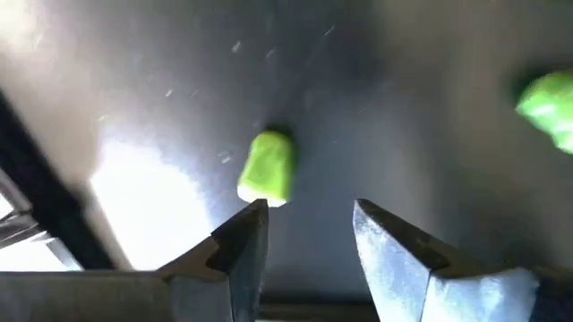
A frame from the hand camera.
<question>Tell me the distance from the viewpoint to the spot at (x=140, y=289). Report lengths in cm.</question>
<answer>3.4 centimeters.</answer>
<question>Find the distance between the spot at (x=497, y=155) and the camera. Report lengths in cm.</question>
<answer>15.2 centimeters from the camera.</answer>
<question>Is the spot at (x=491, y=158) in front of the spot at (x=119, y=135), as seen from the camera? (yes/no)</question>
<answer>yes</answer>
